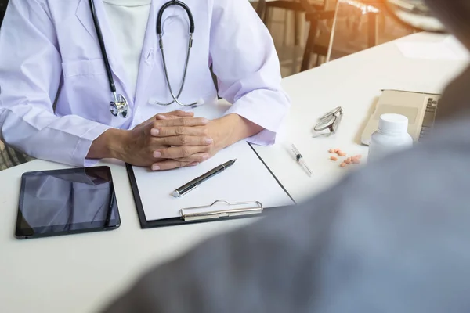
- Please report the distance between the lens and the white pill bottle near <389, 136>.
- approximately 1.177 meters
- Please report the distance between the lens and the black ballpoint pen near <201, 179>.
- approximately 1.230 meters
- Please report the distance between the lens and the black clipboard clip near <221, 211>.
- approximately 1.152 meters
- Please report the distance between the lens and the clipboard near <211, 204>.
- approximately 1.172 meters
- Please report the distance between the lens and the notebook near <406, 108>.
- approximately 1.465 meters
